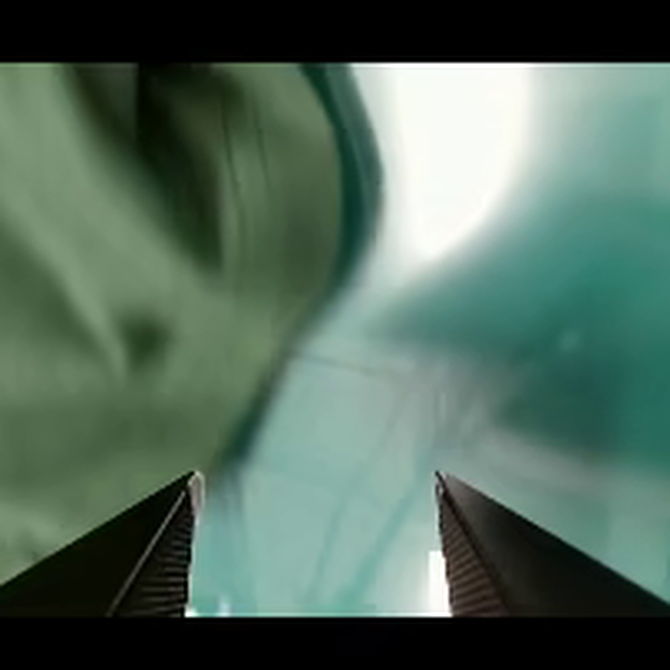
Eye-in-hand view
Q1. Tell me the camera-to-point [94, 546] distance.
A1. approximately 12.3 cm

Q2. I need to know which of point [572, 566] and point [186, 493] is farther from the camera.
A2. point [186, 493]

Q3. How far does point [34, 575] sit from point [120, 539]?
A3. approximately 1.7 cm

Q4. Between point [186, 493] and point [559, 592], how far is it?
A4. approximately 7.6 cm

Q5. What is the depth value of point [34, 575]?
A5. approximately 11.2 cm

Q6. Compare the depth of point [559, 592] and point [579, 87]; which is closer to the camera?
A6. point [559, 592]

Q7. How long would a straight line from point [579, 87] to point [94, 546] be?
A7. approximately 11.4 cm

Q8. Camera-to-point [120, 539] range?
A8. approximately 12.6 cm

